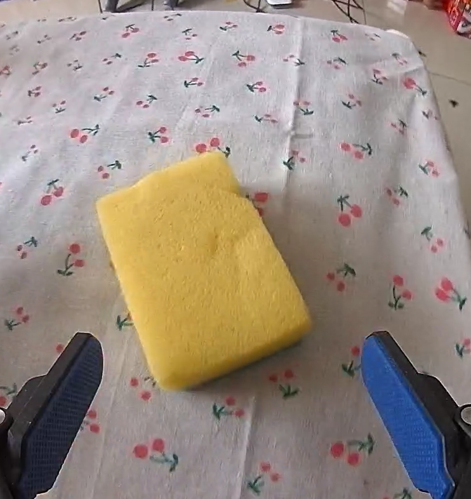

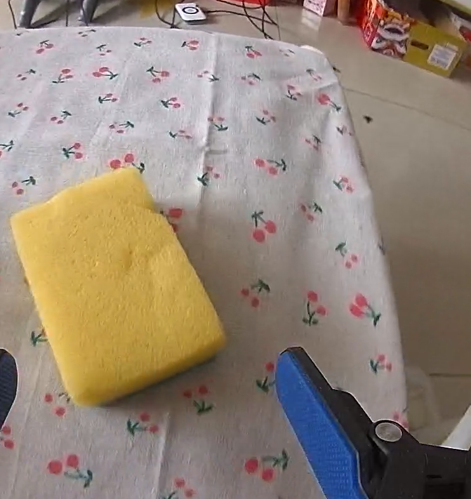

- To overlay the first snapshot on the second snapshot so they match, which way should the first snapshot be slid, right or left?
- Left.
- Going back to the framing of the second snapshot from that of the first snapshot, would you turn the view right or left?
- Right.
